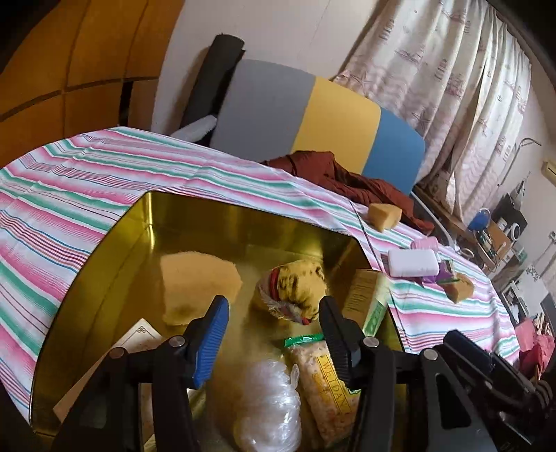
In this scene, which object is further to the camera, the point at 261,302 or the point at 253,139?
the point at 253,139

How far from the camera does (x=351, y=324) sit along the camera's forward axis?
0.087 metres

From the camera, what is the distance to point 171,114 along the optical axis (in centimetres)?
106.0

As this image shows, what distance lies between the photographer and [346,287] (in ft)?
0.847

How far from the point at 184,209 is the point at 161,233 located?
0.044 m

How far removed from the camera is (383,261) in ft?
1.154

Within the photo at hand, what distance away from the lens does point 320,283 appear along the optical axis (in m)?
0.190

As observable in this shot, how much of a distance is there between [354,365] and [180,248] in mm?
221

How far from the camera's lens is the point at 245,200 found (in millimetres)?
348

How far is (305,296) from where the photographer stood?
181mm

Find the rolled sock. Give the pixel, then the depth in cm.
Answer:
(292, 292), 18.3 cm

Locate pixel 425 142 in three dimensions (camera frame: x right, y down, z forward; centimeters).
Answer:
(98.6, -65.2, 101.1)

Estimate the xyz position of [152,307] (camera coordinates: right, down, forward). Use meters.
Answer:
(-0.113, 0.060, 0.171)

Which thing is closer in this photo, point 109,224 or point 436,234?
point 109,224

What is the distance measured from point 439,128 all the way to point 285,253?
143.4 centimetres

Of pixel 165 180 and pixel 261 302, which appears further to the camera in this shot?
pixel 165 180

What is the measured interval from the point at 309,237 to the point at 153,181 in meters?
0.279

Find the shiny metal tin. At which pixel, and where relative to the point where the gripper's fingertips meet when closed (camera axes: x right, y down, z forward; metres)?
[222, 223], offset (-0.060, -0.059, 0.123)

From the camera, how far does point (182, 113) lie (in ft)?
3.492
